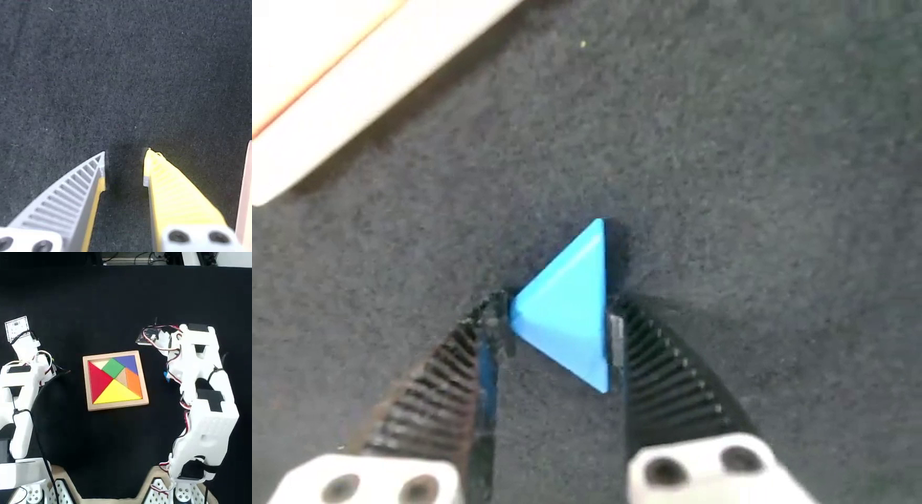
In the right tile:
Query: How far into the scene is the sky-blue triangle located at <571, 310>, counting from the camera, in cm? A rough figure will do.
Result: 11
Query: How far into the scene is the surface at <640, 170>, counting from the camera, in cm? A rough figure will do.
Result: 10
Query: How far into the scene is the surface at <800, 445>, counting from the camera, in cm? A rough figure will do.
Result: 14
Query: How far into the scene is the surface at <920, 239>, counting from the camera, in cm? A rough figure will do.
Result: 11
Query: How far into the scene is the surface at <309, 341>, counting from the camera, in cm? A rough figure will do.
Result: 14
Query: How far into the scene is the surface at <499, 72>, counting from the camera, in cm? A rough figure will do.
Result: 10
